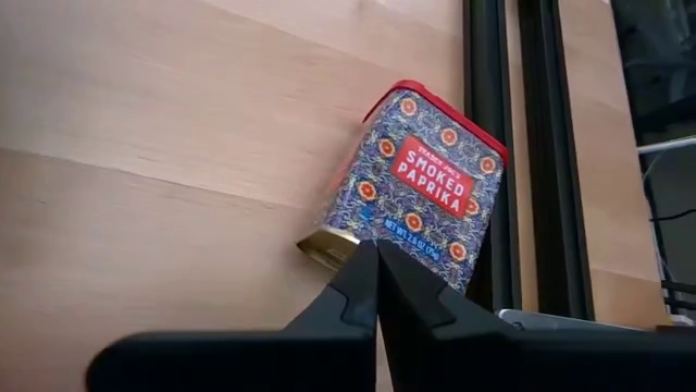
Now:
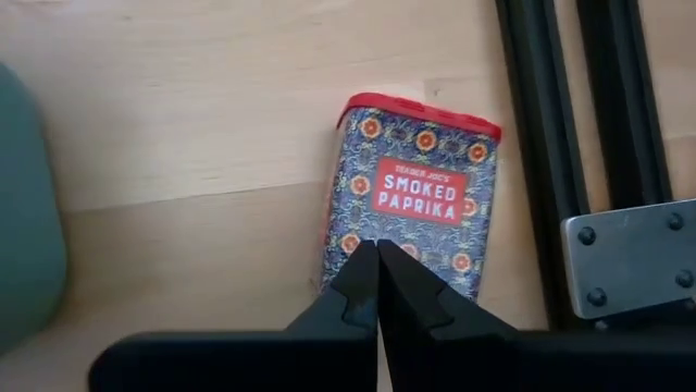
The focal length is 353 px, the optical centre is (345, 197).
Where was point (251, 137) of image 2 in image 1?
[206, 136]
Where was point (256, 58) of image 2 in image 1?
[238, 69]
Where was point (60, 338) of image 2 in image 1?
out of view
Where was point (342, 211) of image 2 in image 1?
moved
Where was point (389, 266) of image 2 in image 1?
on the gripper
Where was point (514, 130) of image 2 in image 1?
hidden
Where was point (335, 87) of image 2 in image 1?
[306, 121]
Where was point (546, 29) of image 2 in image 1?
[502, 136]
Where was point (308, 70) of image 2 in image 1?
[285, 97]
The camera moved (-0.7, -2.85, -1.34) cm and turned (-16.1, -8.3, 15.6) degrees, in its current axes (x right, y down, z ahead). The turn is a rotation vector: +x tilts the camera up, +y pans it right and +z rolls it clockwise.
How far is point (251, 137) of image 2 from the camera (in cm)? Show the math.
In image 1: (206, 136)
Lens distortion: small
Corrected for the turn = (206, 136) rotated by (16.1, 8.3, -15.6) degrees = (229, 68)
Parallax in y = 68 - 137 = -69 px
Pixels from centre = 68 - 197 = -129 px
Depth = (focal length * move down - pixels from centre * move ahead) / parallax = (353 * (-2.85) - (-129) * (-1.34)) / (-69) = (-1006.05 - 172.86) / (-69) = -1178.91 / (-69) = 17.1 cm
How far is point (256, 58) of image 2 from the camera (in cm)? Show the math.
In image 1: (238, 69)
Lens distortion: small
Corrected for the turn = (238, 69) rotated by (16.1, 8.3, -15.6) degrees = (233, -17)
Parallax in y = -17 - 58 = -75 px
Pixels from centre = -17 - 197 = -214 px
Depth = (focal length * move down - pixels from centre * move ahead) / parallax = (353 * (-2.85) - (-214) * (-1.34)) / (-75) = (-1006.05 - 286.76) / (-75) = -1292.81 / (-75) = 17.2 cm
